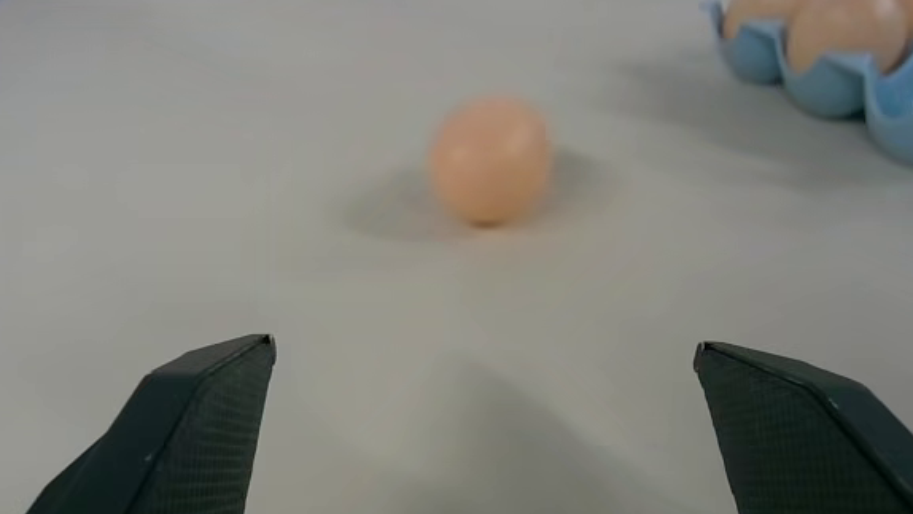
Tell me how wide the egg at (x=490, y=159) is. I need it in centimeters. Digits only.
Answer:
4.1
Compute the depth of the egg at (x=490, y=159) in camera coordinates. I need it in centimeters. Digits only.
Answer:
19.6
